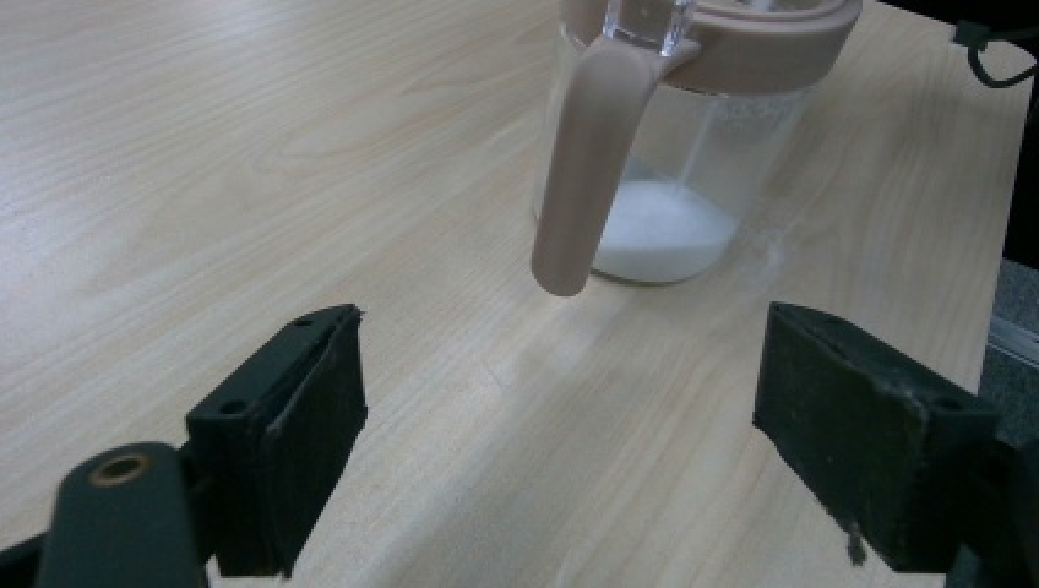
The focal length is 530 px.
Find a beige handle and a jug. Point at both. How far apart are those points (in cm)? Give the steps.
Beige handle: pixel (618, 72), depth ≈ 11.3 cm
Jug: pixel (687, 79), depth ≈ 13.0 cm
Gap in the image plane ≈ 2.1 cm
Depth gap = 13.0 - 11.3 = 1.7 cm
Straight-line distance = √(gap in the image plane² + depth gap²) = √(2.1² + 1.7²) = 2.7 cm
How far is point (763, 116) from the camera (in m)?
0.14
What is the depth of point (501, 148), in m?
0.24
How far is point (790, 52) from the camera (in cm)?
12.6
